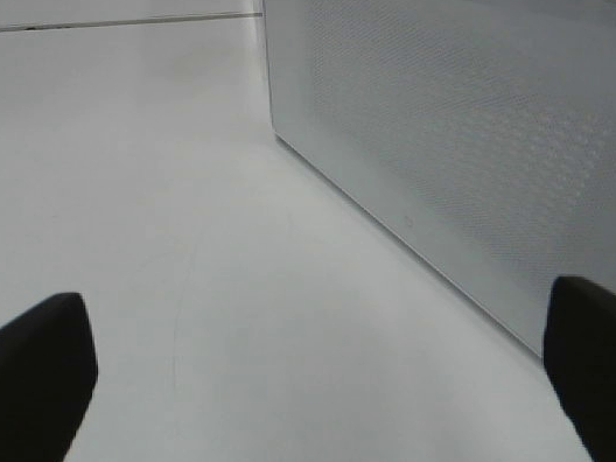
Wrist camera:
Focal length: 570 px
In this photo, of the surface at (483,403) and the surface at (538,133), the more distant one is the surface at (483,403).
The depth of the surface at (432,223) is 41.9 cm.
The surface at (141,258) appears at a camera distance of 47.0 cm.
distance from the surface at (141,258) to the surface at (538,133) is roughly 31.5 cm
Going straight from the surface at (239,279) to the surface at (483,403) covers 19.9 cm.
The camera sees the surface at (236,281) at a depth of 45.5 cm.
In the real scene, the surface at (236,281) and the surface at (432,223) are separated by 15.8 cm, point to point.
